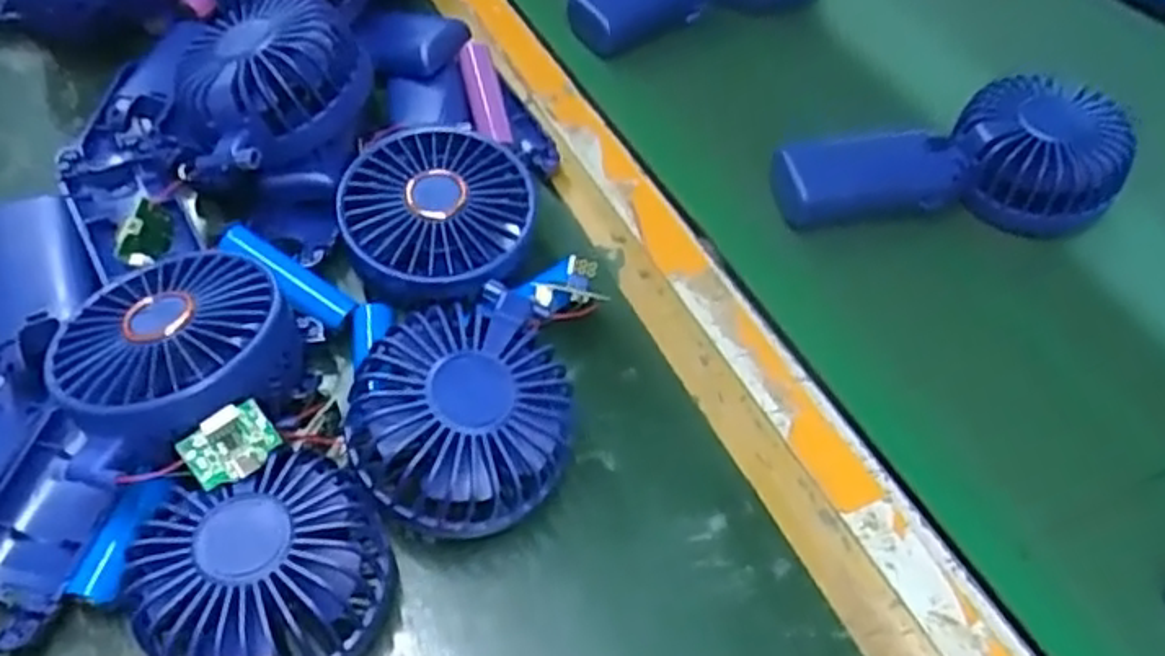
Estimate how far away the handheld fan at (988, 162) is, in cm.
47.6
